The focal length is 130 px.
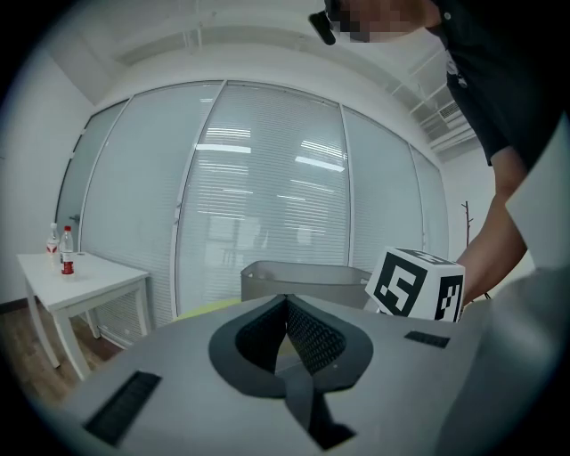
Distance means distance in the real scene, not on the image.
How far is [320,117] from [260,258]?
1209mm

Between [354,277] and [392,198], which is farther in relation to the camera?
[392,198]

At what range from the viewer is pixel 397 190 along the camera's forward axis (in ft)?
3.397

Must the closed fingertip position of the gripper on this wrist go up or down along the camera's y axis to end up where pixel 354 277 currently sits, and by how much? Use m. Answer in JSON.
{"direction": "down", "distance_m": 0.133}

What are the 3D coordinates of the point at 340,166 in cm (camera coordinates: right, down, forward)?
(40.9, -46.1, 90.7)

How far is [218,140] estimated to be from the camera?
74.8 centimetres

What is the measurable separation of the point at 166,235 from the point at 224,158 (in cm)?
58.4

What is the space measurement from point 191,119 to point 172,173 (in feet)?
1.496

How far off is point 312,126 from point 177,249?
1.271 m

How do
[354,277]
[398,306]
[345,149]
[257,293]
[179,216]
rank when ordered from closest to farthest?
[398,306], [257,293], [354,277], [179,216], [345,149]

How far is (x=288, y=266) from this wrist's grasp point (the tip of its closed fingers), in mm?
398

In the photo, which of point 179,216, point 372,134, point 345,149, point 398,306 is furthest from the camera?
point 372,134

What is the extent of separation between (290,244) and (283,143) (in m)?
0.682

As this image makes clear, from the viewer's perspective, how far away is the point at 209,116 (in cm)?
73.9

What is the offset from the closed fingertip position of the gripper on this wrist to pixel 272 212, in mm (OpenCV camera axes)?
(-82, -151, 677)

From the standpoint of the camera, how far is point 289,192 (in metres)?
0.816

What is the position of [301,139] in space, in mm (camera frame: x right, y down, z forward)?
(115, -649, 864)

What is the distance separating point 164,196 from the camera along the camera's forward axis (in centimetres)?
63.9

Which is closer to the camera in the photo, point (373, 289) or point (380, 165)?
point (373, 289)

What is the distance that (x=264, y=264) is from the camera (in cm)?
48.8

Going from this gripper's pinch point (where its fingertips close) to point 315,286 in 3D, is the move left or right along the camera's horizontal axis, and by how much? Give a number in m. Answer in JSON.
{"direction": "right", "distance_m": 0.051}

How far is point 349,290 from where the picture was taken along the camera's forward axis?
25.0 centimetres

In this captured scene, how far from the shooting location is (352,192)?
896 mm

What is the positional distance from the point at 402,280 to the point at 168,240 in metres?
0.937

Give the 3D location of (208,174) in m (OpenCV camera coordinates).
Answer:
(-0.469, -0.336, 0.724)

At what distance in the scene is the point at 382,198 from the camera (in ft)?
3.199

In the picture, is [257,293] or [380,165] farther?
[380,165]
